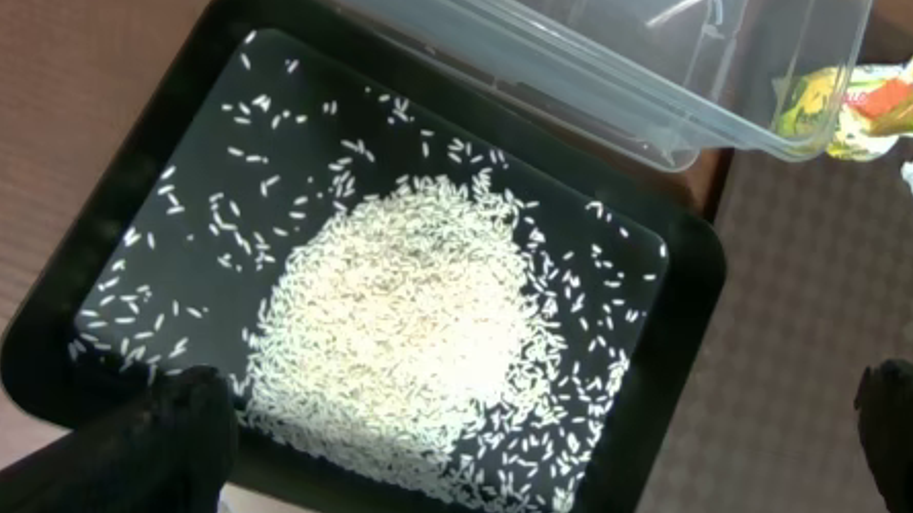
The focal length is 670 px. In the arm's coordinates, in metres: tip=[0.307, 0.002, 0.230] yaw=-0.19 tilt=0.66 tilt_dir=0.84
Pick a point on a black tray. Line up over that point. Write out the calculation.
Black tray: at (66, 390)
Going straight down, the gripper lands at: (354, 278)
Gap right in the picture ≈ -0.112 m
Gap up in the picture ≈ -0.043 m
Picture right, in the arm's axes = (cos(yaw), sin(yaw)) = (cos(-0.19), sin(-0.19)) = (0.982, -0.189)
Picture up, in the arm's axes = (-sin(yaw), cos(yaw)) = (0.189, 0.982)
Move = gap right * picture right + gap up * picture up = -0.112 * (0.982, -0.189) + (-0.043) * (0.189, 0.982) = (-0.118, -0.021) m
Target = tip + move = (0.307, 0.002) + (-0.118, -0.021) = (0.189, -0.019) m
Distance to move = sqrt((-0.118)^2 + (-0.021)^2) = 0.120 m
Lined up already (within 0.02 m)? 0.120 >= 0.02, so no
